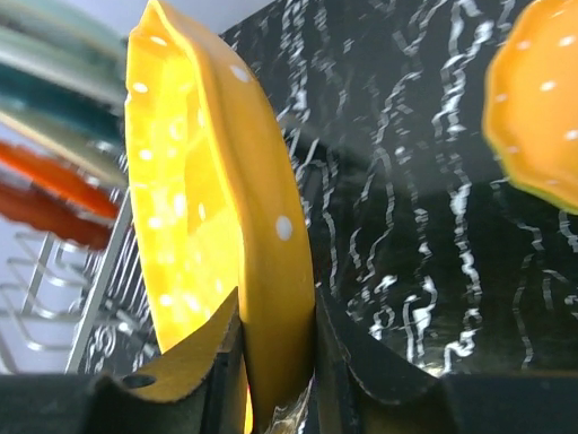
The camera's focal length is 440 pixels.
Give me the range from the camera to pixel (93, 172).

34.8 centimetres

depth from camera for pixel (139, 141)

24.3 centimetres

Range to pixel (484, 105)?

40.0 centimetres

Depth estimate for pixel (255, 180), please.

11.8 centimetres

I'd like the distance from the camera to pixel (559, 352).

31.7 centimetres

